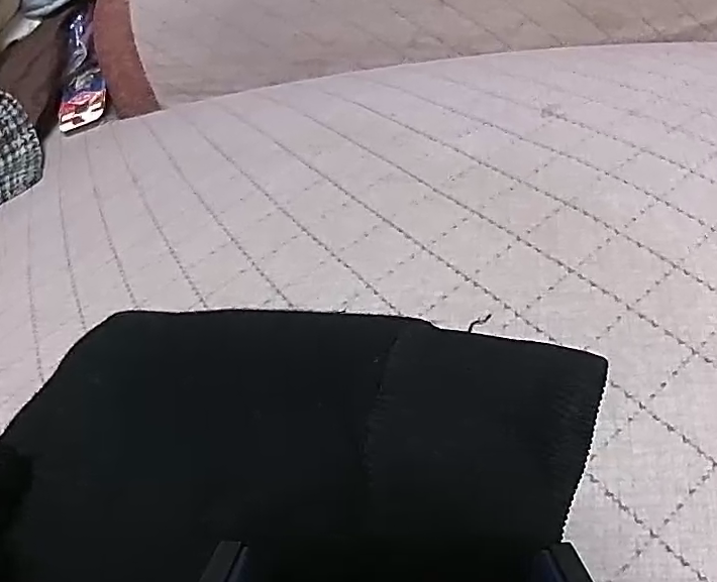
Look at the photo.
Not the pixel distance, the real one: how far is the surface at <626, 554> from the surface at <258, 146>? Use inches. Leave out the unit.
15.1
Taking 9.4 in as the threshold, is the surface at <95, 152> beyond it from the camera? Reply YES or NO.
YES
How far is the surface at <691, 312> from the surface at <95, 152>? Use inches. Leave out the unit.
22.2
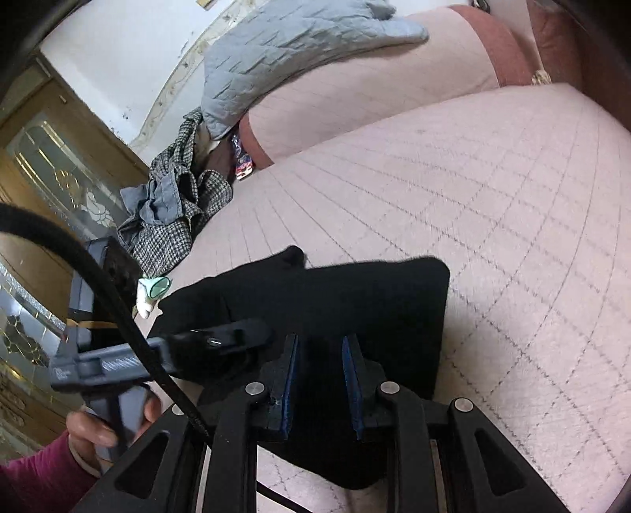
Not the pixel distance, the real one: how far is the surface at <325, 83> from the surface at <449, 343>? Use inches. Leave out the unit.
22.3
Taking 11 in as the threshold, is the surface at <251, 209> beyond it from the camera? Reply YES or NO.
YES
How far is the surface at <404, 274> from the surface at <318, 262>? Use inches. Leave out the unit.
4.5
